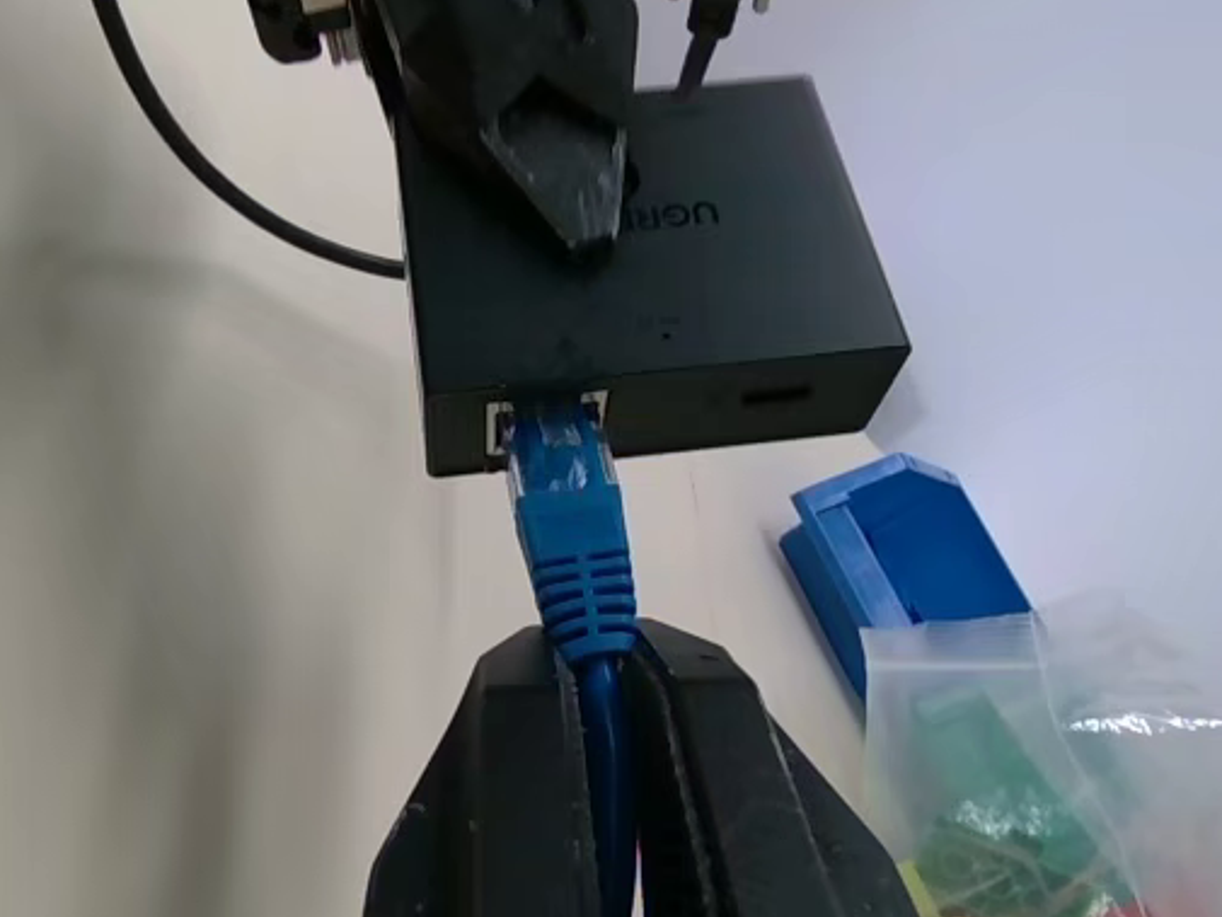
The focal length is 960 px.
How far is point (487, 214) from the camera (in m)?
0.11
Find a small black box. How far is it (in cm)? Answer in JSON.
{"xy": [739, 315], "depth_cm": 11.9}
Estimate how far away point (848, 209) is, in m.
0.12
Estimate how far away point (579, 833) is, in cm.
6.3
